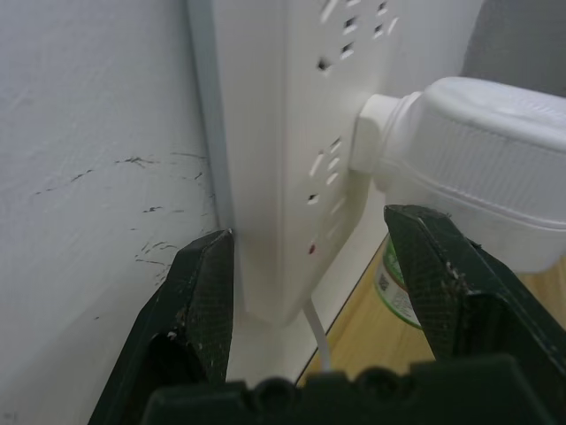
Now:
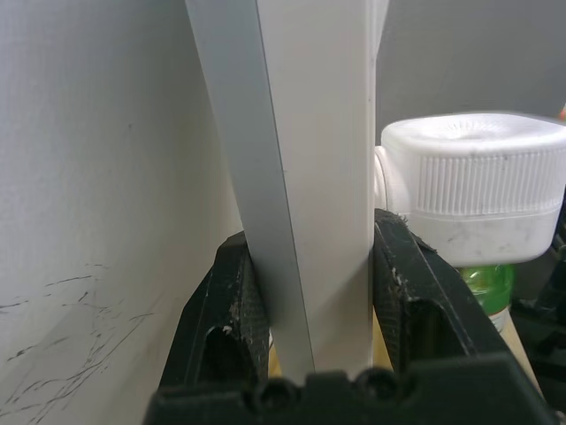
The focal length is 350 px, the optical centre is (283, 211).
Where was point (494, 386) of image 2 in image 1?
on the gripper
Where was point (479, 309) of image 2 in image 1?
on the gripper
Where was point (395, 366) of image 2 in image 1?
on the gripper
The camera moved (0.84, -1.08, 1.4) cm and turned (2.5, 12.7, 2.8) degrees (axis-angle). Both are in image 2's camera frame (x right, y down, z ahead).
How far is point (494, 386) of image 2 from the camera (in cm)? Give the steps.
Same point in image 1: it moves with the camera, so can't triangulate
Depth by eye ≈ 5.4 cm
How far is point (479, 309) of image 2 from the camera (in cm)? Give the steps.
Same point in image 1: it moves with the camera, so can't triangulate
Depth by eye ≈ 6.0 cm
